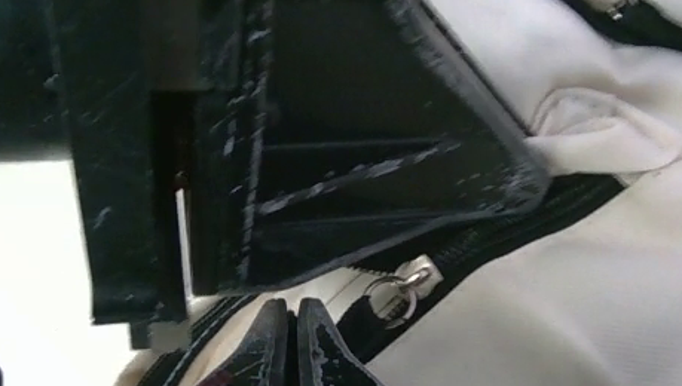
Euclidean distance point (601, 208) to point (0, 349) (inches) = 9.3
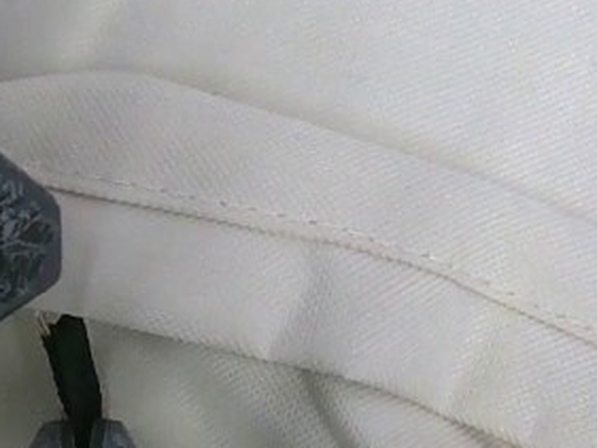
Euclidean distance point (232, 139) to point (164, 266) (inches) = 0.9
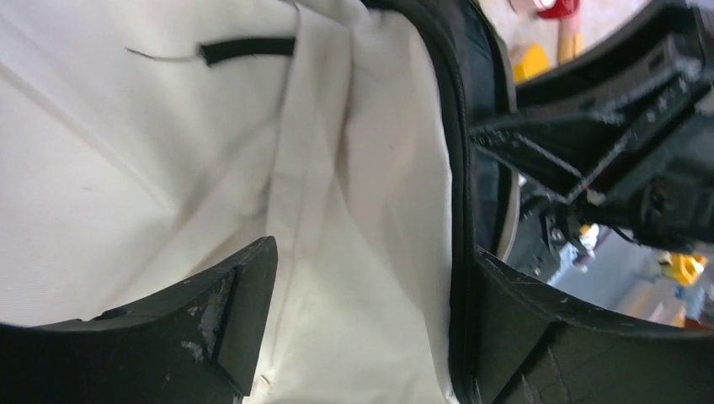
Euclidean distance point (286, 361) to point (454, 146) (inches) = 7.0
